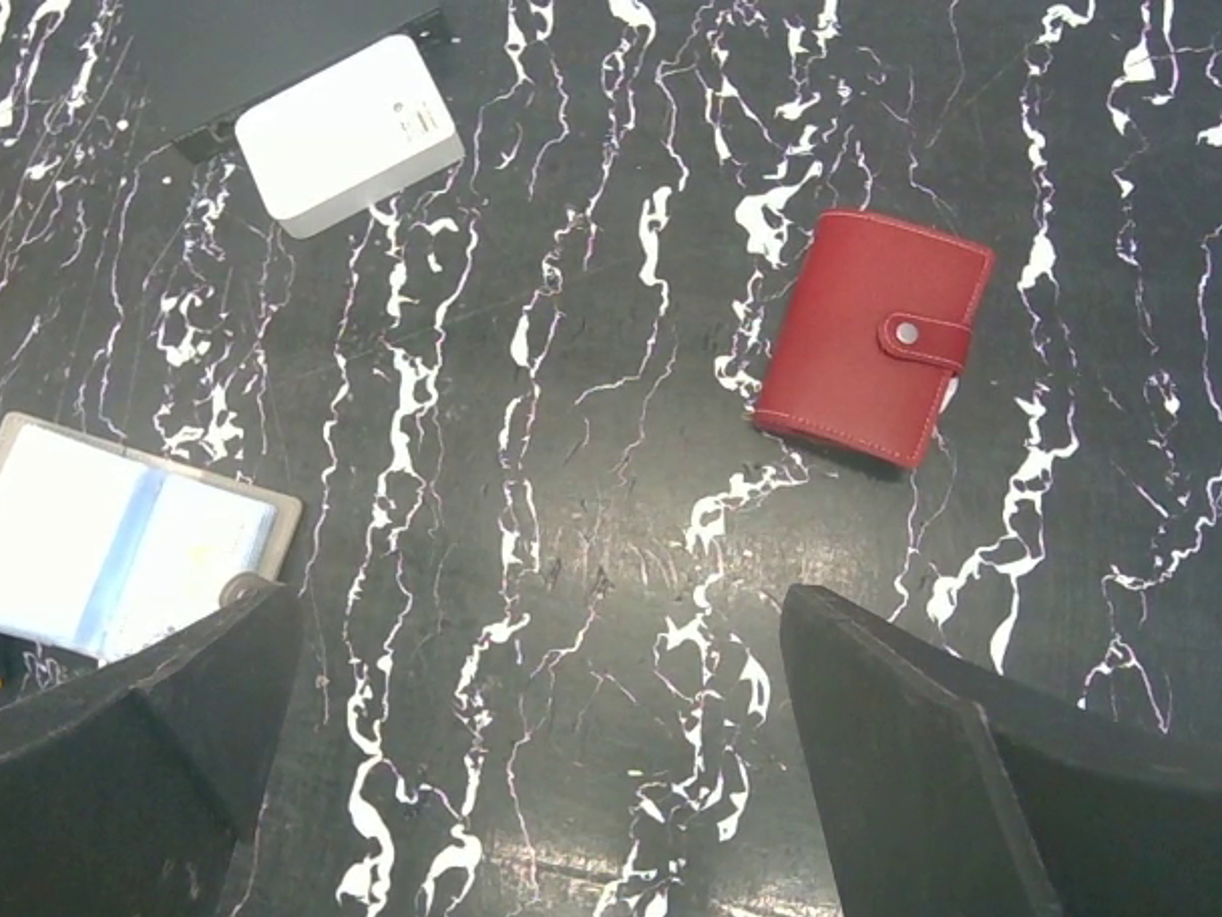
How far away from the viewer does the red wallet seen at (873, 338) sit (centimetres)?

37.6 cm

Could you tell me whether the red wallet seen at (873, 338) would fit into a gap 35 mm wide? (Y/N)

N

